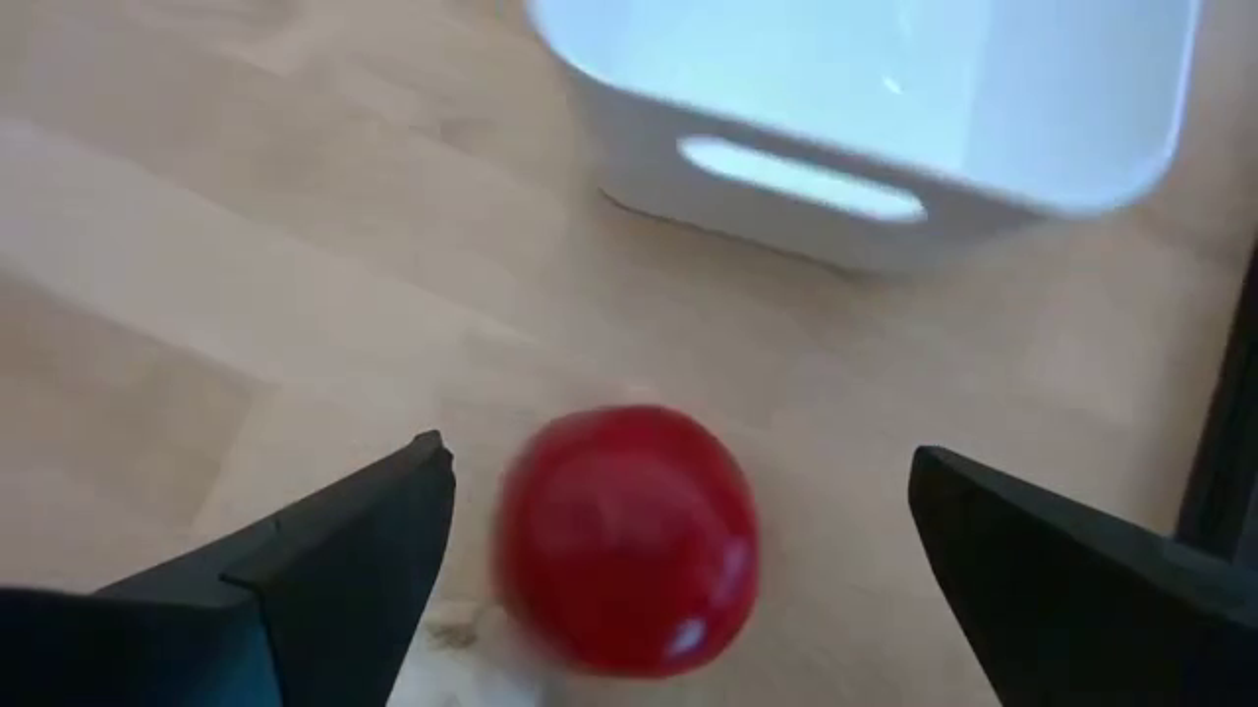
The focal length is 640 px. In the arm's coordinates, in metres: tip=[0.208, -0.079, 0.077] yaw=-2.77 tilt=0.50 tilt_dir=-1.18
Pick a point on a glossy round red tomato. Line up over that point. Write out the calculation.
Glossy round red tomato: at (626, 546)
Spot straight below the gripper: (681, 462)
Gap right in the picture ≈ -0.011 m
Gap up in the picture ≈ -0.018 m
Picture right, in the arm's axes = (cos(yaw), sin(yaw)) = (cos(-2.77), sin(-2.77)) = (-0.932, -0.363)
Picture up, in the arm's axes = (-sin(yaw), cos(yaw)) = (0.363, -0.932)
Move = gap right · picture right + gap up · picture up = -0.011 · (-0.932, -0.363) + (-0.018) · (0.363, -0.932) = (0.004, 0.021) m
Target = tip + move = (0.208, -0.079) + (0.004, 0.021) = (0.212, -0.058) m
Distance to move = √(0.004² + 0.021²) = 0.021 m
Lined up to begin with (within 0.02 m)? 0.021 ≥ 0.02, so no
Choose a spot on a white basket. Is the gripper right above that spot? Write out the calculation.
White basket: at (806, 108)
Spot straight below the gripper: (681, 462)
Gap right in the picture ≈ 0.047 m
Gap up in the picture ≈ 0.117 m
Picture right, in the arm's axes = (cos(yaw), sin(yaw)) = (cos(-2.77), sin(-2.77)) = (-0.932, -0.363)
Picture up, in the arm's axes = (-sin(yaw), cos(yaw)) = (0.363, -0.932)
Move = gap right · picture right + gap up · picture up = 0.047 · (-0.932, -0.363) + 0.117 · (0.363, -0.932) = (-0.001, -0.126) m
Target = tip + move = (0.208, -0.079) + (-0.001, -0.126) = (0.207, -0.205) m
Distance to move = √((-0.001)² + (-0.126)²) = 0.126 m
Lined up (within 0.02 m)? 0.126 ≥ 0.02, so no
